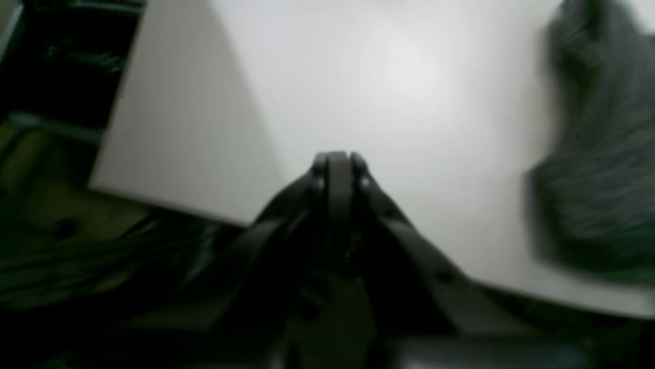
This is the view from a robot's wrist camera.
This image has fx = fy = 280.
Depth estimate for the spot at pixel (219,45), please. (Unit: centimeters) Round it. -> 22 centimeters.
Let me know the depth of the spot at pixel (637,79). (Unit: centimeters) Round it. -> 18 centimeters.
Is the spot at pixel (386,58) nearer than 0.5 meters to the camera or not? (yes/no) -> Yes.
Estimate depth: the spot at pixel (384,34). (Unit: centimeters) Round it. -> 21 centimeters.
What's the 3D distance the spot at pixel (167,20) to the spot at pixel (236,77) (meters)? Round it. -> 0.08 meters.
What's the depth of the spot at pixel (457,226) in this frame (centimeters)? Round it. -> 19 centimeters.
